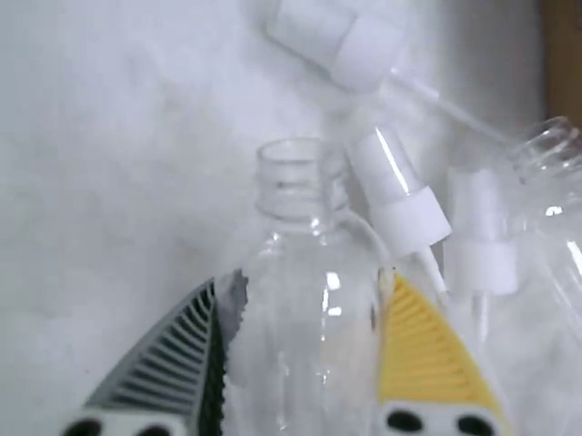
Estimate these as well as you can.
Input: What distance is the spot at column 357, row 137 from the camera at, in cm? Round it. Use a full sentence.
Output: From the lens, the spot at column 357, row 137 is about 14 centimetres away.
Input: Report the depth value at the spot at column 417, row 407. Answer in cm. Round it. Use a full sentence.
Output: From where the picture was taken, the spot at column 417, row 407 is about 10 centimetres away.
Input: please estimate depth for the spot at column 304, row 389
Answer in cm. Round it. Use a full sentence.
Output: From the lens, the spot at column 304, row 389 is about 12 centimetres away.
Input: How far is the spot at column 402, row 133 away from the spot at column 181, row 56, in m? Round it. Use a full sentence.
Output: Going straight from the spot at column 402, row 133 to the spot at column 181, row 56 covers 0.08 metres.
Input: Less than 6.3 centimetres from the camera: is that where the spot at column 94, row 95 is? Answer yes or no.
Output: No
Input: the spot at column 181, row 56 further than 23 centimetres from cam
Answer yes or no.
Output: No
